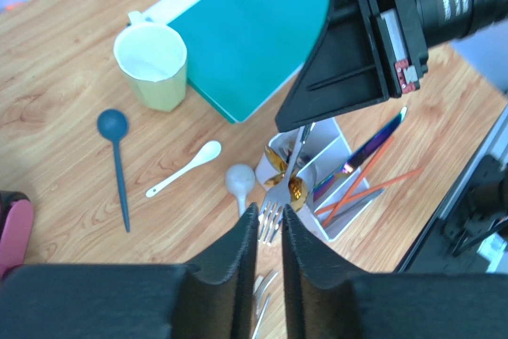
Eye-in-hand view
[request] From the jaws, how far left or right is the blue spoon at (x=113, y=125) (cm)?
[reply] 23 centimeters to the left.
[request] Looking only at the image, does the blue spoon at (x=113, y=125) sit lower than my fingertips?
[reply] No.
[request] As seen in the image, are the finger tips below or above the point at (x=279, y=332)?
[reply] Above.
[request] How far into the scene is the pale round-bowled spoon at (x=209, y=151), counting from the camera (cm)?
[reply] 46 centimeters.
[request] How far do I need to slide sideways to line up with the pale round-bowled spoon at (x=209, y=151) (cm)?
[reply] 9 centimeters to the left.
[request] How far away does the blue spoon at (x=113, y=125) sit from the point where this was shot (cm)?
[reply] 43 centimeters.
